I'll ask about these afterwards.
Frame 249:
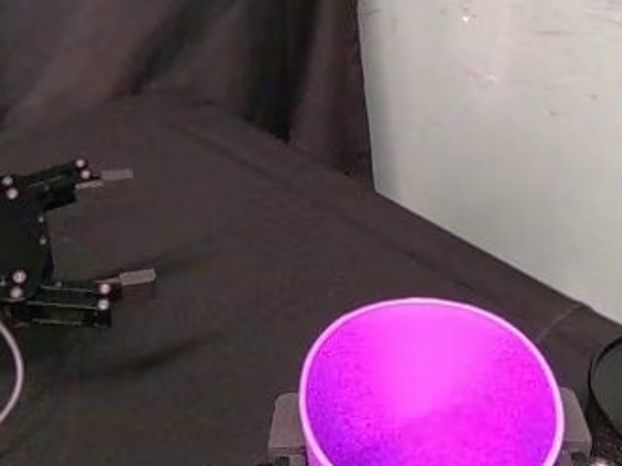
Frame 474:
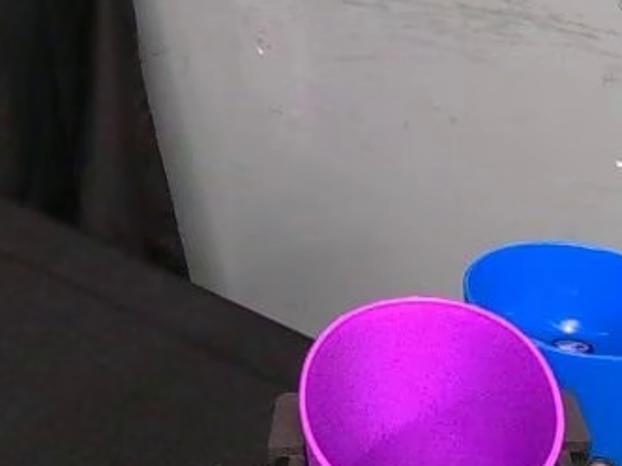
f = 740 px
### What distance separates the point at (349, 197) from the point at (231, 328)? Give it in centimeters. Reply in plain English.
They're about 33.7cm apart.

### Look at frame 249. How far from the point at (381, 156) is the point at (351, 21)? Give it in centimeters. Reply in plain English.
Straight line: 23.3cm.

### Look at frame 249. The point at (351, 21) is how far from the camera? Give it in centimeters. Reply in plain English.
Depth: 95.6cm.

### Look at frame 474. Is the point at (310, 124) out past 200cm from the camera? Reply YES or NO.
NO.

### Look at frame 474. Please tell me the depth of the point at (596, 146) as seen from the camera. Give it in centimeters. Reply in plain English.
57.5cm, roughly.

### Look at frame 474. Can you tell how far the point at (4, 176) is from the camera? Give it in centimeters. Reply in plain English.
The depth is 81.8cm.

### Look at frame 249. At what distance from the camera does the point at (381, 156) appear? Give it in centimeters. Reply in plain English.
Close to 111.4cm.

